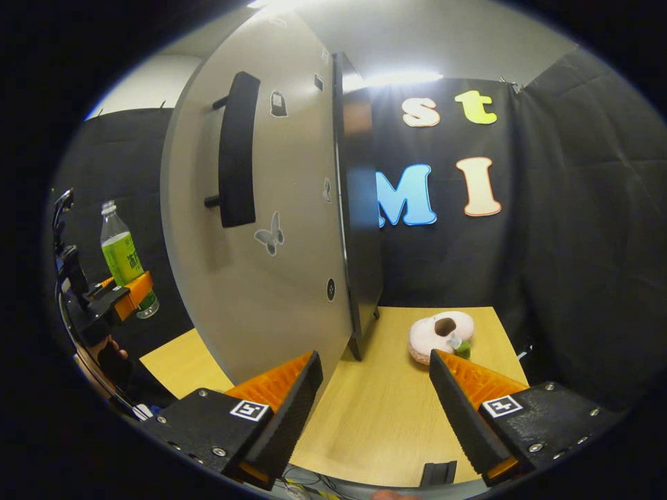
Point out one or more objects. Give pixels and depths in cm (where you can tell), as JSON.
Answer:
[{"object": "wooden table", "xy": [385, 417], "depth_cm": 32.5}, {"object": "bottle", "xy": [122, 253]}]

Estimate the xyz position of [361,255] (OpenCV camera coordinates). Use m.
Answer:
(0.067, 0.016, 0.521)

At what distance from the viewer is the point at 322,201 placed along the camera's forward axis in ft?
1.159

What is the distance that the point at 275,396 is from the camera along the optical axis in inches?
3.41

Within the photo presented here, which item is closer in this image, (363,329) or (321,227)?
(321,227)

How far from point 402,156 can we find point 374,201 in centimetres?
39.0

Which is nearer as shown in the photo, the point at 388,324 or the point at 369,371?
the point at 369,371

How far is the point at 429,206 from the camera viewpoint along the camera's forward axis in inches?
32.23

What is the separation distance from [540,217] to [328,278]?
82.2cm

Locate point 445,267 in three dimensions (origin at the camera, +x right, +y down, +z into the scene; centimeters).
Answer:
(44.8, 8.1, 80.7)

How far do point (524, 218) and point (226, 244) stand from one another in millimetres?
969

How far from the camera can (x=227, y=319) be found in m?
0.155

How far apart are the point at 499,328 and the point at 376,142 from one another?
3.365 ft

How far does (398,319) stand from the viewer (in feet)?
2.330

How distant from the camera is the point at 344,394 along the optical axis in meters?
0.415

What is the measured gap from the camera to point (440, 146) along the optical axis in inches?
31.19

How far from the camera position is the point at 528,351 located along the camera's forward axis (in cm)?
58.1

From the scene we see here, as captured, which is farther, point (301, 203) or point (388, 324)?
point (388, 324)
